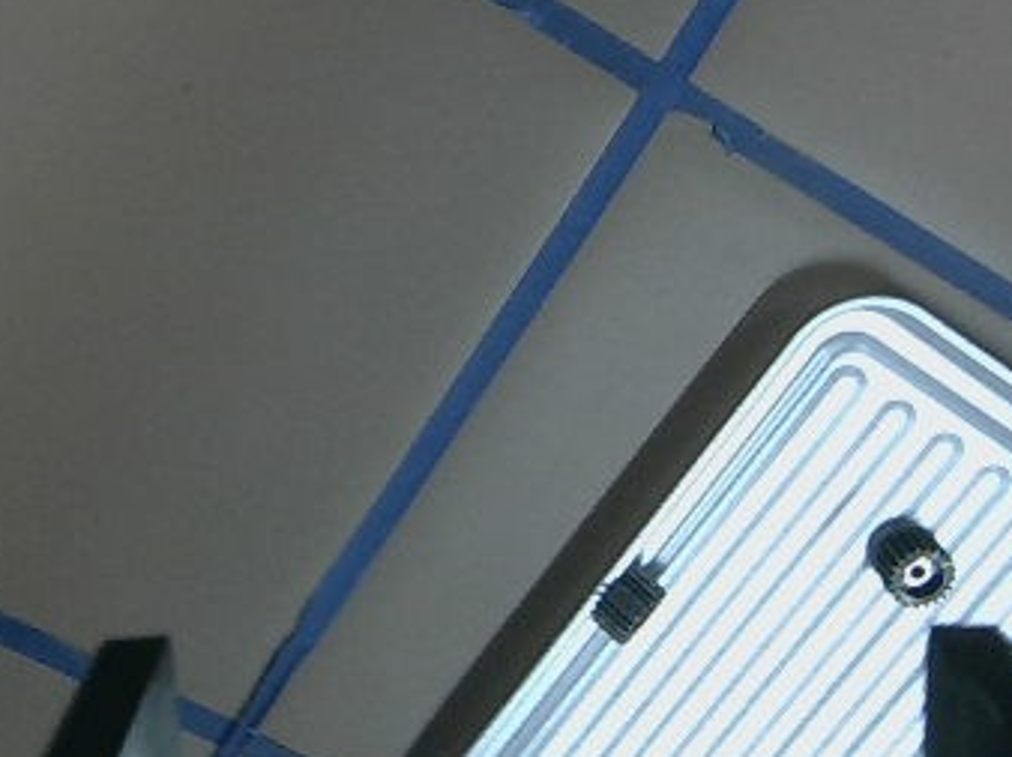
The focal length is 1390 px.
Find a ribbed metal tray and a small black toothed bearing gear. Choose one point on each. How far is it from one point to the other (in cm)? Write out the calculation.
Ribbed metal tray: pixel (723, 749), depth ≈ 44.0 cm
Small black toothed bearing gear: pixel (908, 561), depth ≈ 42.2 cm
Difference across the image ≈ 8.3 cm
Depth difference = 44.0 - 42.2 = 1.8 cm
Distance = √(difference across the image² + depth difference²) = √(8.3² + 1.8²) = 8.5 cm
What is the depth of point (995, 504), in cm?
42.6
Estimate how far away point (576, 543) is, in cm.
42.8
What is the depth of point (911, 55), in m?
0.394
